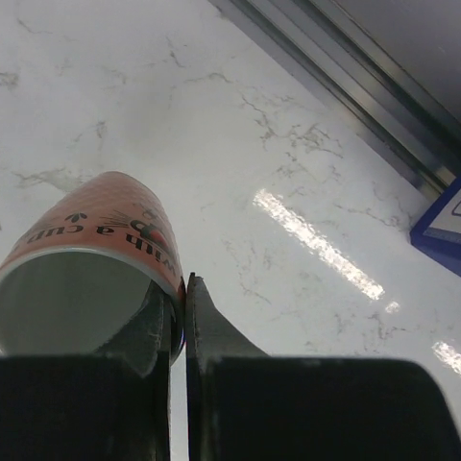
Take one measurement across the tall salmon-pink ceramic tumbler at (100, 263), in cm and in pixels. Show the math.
Real span ≈ 5.6 cm
Endpoints: (4, 261), (180, 265)
Span in the image = √((180 − 4)² + (265 − 261)²) = 176 px
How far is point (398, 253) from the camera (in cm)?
27.7
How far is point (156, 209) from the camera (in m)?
0.161
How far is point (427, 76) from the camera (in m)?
0.247
